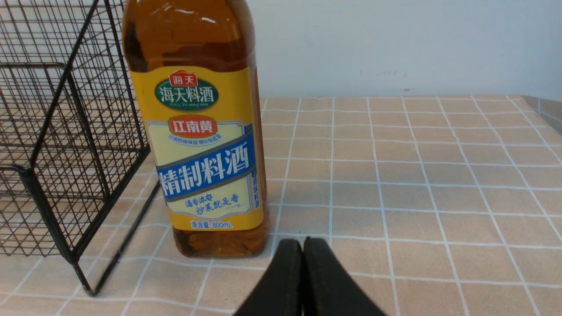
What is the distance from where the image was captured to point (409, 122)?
0.525 metres

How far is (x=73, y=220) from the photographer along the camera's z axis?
1.222 feet

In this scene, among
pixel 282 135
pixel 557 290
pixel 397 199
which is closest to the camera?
pixel 557 290

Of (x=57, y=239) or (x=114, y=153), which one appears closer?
(x=57, y=239)

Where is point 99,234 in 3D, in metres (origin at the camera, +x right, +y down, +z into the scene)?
(-0.167, 0.067, 0.367)

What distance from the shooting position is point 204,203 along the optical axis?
0.991 ft

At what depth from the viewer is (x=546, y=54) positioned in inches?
22.01

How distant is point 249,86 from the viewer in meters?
0.255

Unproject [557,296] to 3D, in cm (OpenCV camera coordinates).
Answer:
(20.8, 10.2, 29.9)

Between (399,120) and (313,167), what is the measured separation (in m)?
0.160

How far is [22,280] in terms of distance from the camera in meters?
0.323

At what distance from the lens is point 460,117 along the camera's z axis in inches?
21.06

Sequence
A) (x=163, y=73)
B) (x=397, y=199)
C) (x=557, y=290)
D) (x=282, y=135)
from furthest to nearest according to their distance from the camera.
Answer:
(x=282, y=135) > (x=397, y=199) > (x=557, y=290) > (x=163, y=73)

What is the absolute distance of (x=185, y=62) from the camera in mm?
238

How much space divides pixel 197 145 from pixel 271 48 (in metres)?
0.338

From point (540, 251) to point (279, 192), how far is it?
237 millimetres

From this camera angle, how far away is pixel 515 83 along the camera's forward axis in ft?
1.931

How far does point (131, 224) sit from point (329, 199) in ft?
0.633

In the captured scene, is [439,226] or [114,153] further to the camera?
[114,153]

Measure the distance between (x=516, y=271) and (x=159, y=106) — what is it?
30.1cm

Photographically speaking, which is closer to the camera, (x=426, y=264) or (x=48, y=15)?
(x=426, y=264)

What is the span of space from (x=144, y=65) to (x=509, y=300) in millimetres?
305

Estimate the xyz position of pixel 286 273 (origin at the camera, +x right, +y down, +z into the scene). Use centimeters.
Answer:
(0.1, 2.6, 9.4)
